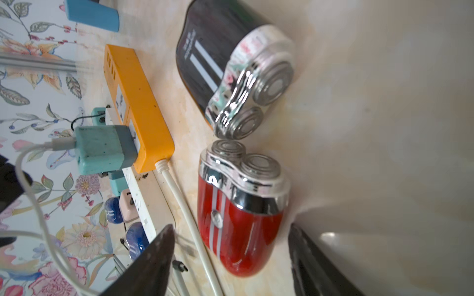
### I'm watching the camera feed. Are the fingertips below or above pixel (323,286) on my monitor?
above

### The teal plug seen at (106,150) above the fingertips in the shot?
yes

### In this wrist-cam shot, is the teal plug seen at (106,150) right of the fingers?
no

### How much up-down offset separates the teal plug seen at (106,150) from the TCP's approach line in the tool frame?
up 10 mm

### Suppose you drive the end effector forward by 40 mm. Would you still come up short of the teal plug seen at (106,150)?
yes

